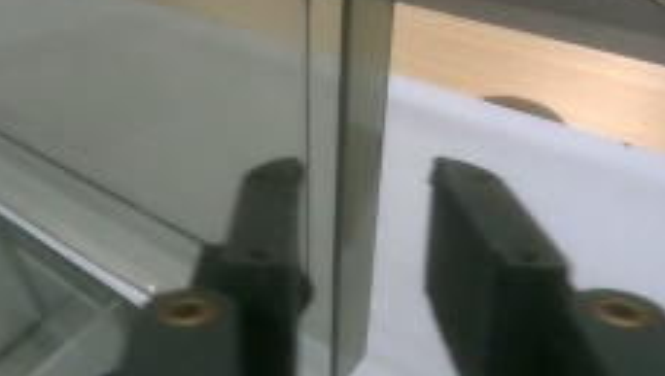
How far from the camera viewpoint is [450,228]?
0.10 metres

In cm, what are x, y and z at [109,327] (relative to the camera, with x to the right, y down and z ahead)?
(-4.3, 2.7, 12.1)

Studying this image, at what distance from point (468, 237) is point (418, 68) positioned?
23.7 cm

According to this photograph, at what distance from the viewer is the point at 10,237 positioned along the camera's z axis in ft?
0.52

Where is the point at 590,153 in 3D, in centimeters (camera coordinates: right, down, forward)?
(9.2, -1.3, 22.8)

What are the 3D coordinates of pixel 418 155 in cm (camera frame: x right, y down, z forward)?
(3.1, -1.2, 23.2)

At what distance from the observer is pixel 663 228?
200 millimetres

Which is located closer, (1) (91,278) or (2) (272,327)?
(2) (272,327)

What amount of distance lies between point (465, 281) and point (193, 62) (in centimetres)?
5.6

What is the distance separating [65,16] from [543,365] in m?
0.12

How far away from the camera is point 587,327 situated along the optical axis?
71 mm

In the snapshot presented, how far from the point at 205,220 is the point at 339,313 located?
4.2 cm

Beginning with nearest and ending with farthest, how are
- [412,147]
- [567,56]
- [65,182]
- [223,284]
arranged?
[223,284]
[65,182]
[412,147]
[567,56]

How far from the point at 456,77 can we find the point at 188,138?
21.1 centimetres

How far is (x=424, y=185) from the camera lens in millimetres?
220

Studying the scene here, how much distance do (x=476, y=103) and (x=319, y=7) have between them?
7.21 inches

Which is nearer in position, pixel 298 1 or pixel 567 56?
pixel 298 1

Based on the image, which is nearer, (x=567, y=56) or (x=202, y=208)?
(x=202, y=208)

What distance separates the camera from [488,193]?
3.76 inches

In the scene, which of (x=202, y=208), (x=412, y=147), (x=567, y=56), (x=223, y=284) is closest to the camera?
(x=223, y=284)

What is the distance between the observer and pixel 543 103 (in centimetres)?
28.7

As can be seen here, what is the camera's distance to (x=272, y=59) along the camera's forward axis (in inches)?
3.56

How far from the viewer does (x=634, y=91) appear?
290mm
